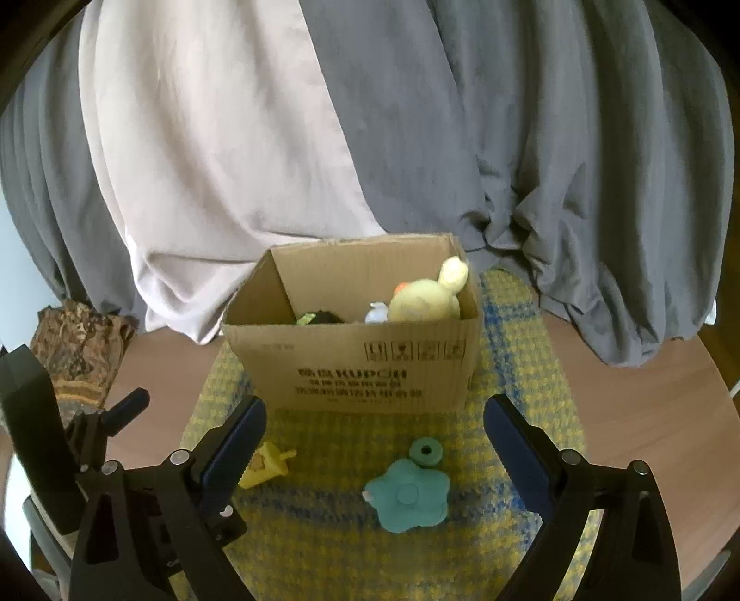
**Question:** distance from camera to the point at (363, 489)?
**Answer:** 0.253 m

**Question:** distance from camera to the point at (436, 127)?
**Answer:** 0.278 m

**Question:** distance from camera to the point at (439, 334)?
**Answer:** 0.213 m

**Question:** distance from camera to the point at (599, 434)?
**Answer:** 0.245 m

